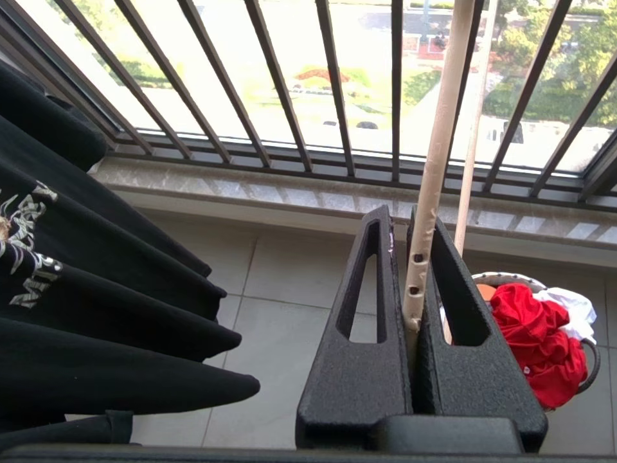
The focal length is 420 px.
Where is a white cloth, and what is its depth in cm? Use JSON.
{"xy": [577, 304], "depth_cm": 99.5}
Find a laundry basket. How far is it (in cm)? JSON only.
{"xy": [494, 278], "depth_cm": 106.2}
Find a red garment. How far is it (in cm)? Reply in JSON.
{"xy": [549, 354], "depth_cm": 93.5}
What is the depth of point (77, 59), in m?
1.031
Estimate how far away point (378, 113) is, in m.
1.038
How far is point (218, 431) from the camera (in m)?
1.316
